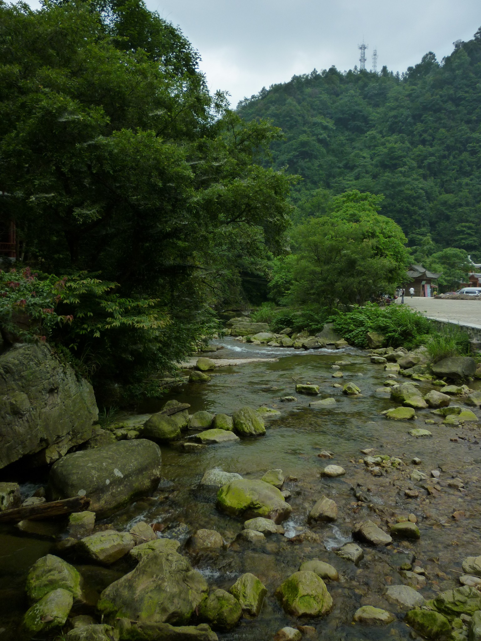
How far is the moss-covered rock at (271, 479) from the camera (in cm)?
536.7
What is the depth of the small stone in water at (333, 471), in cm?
569.1
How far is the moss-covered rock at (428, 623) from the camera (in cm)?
300.0
